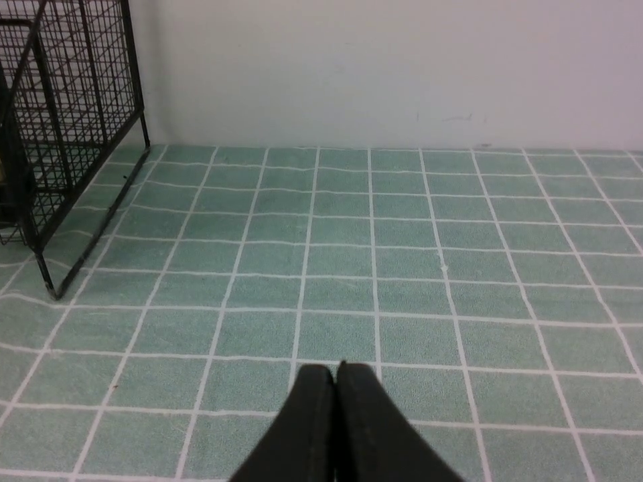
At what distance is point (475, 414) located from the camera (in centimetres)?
30.9

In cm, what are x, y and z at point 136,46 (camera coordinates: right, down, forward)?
(-15.8, -16.7, 52.4)

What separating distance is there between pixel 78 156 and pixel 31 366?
230 mm

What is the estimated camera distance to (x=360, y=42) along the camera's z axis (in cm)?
51.5

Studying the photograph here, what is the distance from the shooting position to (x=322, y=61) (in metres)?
0.527

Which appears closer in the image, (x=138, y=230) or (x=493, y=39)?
(x=138, y=230)

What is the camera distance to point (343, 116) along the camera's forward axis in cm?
55.5

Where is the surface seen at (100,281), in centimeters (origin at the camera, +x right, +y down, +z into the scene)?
(-14.6, 2.7, 40.1)

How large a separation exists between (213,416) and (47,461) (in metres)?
0.079

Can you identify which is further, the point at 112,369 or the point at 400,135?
the point at 400,135

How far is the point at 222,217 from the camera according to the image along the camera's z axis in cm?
46.8

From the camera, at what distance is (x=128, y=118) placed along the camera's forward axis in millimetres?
522

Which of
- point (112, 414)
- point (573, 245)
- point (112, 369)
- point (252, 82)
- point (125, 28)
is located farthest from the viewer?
point (252, 82)

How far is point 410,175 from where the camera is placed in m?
0.525

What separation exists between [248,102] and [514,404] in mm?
356

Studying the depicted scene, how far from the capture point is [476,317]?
0.370 meters

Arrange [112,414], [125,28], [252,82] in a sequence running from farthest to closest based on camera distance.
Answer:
[252,82] → [125,28] → [112,414]

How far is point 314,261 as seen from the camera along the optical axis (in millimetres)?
420

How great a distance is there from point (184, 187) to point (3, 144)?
189 millimetres

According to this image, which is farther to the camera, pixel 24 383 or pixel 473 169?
pixel 473 169

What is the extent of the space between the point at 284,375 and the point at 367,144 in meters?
0.297

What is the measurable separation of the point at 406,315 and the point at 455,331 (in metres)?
0.031

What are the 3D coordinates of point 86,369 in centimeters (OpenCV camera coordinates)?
(-13.0, 7.1, 33.4)
